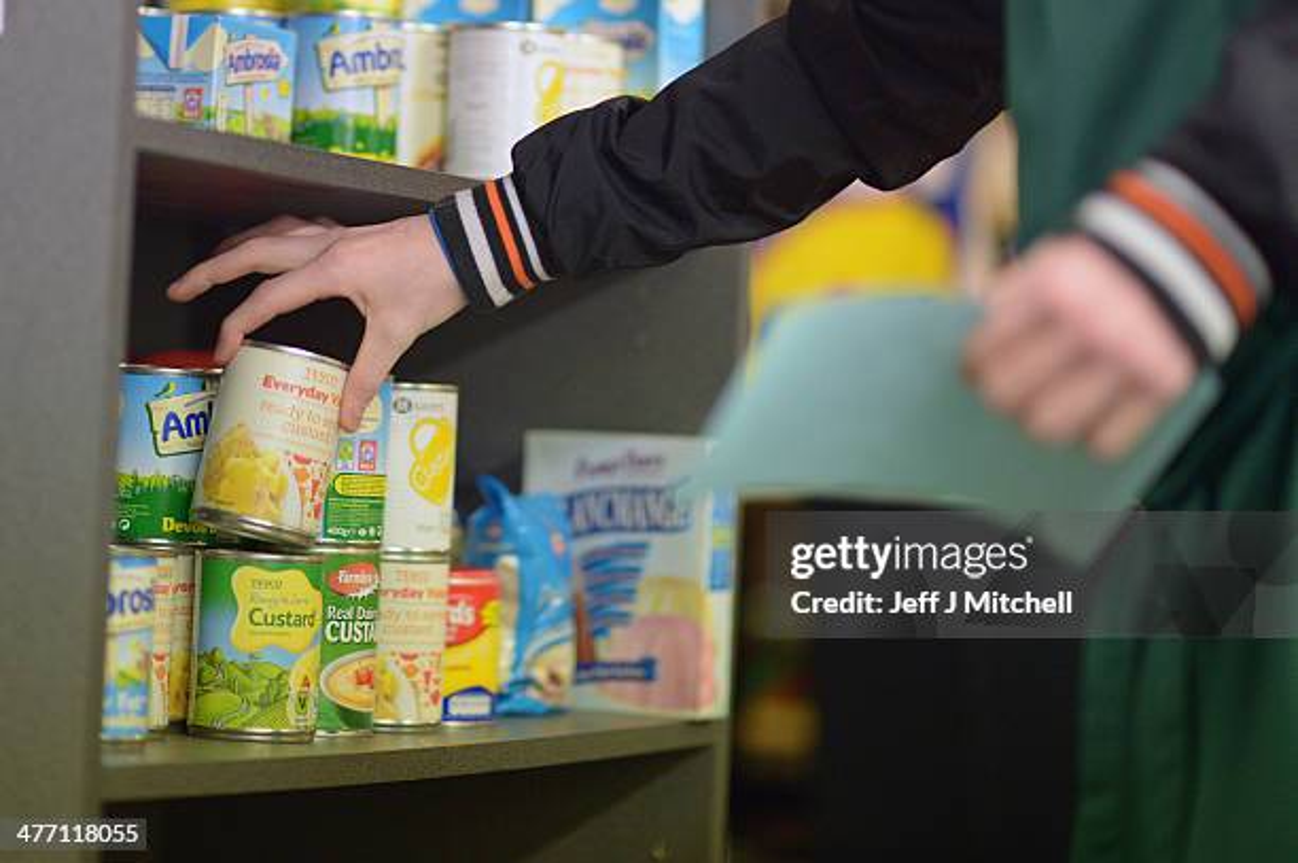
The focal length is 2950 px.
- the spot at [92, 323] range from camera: 160 cm
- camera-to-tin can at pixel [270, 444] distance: 170 cm
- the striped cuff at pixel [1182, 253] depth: 127 cm
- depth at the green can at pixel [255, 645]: 171 cm
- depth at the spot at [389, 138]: 189 cm
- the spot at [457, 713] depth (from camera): 189 cm
